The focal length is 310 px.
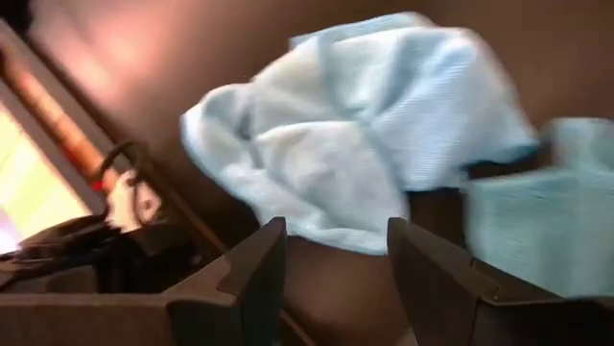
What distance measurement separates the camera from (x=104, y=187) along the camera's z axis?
11.94 inches

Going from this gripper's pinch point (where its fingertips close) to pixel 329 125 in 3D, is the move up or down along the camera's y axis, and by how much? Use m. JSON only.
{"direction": "up", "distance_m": 0.056}

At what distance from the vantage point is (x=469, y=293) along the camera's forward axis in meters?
0.06

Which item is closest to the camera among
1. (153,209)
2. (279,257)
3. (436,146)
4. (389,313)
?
(279,257)

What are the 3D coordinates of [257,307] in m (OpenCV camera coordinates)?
(-0.012, 0.030, 0.071)

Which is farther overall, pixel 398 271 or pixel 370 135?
pixel 370 135

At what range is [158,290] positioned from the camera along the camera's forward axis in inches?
9.90

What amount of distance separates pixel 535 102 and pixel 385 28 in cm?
11.8

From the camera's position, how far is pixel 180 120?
0.997ft

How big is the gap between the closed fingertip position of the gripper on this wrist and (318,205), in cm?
13.1

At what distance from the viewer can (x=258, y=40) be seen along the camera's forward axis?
0.28 meters

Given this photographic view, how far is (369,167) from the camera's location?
0.710ft

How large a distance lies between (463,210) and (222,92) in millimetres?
206

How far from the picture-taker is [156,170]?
312 mm

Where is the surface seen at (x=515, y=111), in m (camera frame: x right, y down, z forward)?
(0.146, -0.046, 0.218)

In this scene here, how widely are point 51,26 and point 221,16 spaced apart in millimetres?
229

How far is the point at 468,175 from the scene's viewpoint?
0.713 feet

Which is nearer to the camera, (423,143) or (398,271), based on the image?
(398,271)

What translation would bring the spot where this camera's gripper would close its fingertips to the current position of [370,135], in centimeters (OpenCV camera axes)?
(3.2, -4.8, 10.6)

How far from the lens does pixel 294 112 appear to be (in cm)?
23.6

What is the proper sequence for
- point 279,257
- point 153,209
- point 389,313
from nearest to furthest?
point 279,257
point 389,313
point 153,209

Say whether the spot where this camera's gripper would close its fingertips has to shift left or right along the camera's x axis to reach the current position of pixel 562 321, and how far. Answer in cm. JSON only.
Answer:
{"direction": "right", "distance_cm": 2.4}

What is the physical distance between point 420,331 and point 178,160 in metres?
0.28

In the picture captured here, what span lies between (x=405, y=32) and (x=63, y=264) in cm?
25.1

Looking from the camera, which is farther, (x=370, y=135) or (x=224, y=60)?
(x=224, y=60)

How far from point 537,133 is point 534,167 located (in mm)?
25

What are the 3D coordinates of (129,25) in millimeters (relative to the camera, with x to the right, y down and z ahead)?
(-189, -158, 321)
